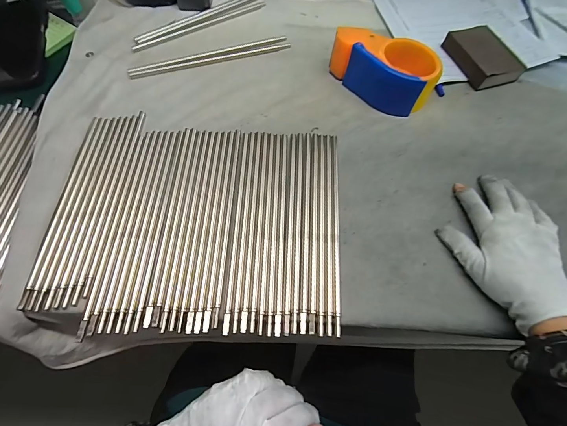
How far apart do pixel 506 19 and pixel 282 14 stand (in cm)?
36.5

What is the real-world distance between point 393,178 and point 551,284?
0.179m

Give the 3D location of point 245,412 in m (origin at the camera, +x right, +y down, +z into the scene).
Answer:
(-0.027, 0.139, 0.220)

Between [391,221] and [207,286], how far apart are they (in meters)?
0.208

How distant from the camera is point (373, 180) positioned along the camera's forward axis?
1.226ft

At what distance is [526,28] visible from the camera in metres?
0.502

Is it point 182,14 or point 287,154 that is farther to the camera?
point 182,14

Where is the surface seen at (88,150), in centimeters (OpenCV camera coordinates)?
(-23.2, -7.4, 37.6)

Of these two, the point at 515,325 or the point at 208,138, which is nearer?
the point at 515,325

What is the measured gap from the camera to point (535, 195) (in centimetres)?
36.9

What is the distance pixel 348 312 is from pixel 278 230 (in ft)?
0.349

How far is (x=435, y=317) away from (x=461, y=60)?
374 millimetres

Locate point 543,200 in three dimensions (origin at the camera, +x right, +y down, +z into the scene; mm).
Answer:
(301, -14, 366)

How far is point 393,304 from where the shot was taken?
308 mm

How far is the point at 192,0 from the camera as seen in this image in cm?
50.8

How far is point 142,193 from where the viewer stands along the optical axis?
1.167 feet

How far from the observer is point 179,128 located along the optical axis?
402 millimetres

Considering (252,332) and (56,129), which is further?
(56,129)

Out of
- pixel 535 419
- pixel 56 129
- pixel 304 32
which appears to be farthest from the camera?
pixel 304 32

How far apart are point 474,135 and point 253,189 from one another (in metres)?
0.298

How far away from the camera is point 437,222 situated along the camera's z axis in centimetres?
35.0

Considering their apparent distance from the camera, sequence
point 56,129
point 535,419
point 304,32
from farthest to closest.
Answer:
point 304,32, point 56,129, point 535,419

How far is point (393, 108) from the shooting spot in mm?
417
